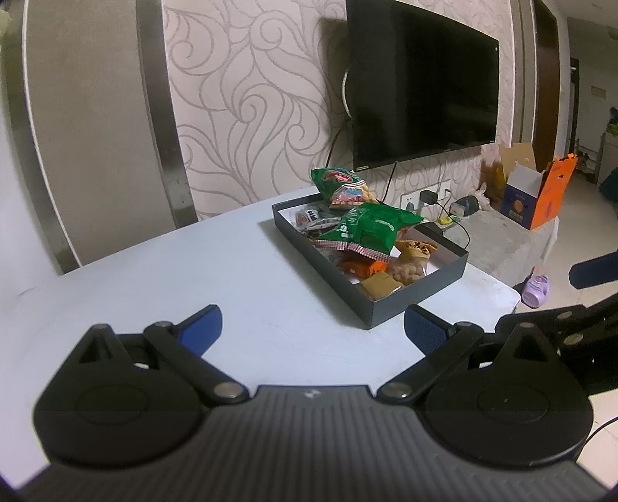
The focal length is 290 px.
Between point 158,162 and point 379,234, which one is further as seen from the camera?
point 158,162

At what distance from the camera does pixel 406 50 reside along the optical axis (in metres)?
0.71

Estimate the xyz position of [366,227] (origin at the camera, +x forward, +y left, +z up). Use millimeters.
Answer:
(367, -69, 13)

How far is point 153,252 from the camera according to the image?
1.611 ft

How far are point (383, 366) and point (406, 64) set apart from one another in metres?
0.84

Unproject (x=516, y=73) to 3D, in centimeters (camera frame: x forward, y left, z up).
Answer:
(121.9, -125.8, 101.2)

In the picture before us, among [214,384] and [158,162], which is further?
[158,162]

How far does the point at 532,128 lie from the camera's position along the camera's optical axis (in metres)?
1.45

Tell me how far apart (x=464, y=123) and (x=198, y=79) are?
0.99m

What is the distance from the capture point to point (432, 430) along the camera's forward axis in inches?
1.66

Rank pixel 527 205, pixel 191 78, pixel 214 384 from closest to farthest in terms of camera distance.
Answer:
pixel 214 384
pixel 191 78
pixel 527 205

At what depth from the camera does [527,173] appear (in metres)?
1.07

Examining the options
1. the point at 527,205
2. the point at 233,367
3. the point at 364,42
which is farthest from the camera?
the point at 527,205

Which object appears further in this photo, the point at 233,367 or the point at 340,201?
the point at 340,201

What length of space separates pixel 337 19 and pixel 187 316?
832mm

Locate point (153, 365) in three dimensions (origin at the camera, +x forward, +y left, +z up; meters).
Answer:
(0.078, 0.053, -0.043)

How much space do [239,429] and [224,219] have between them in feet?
1.88

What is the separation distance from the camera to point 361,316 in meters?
0.32

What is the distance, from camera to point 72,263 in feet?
1.68

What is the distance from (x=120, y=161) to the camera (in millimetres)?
507

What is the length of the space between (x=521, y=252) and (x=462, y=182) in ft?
1.53

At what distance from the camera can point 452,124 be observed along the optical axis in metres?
0.96

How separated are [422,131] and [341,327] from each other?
808mm
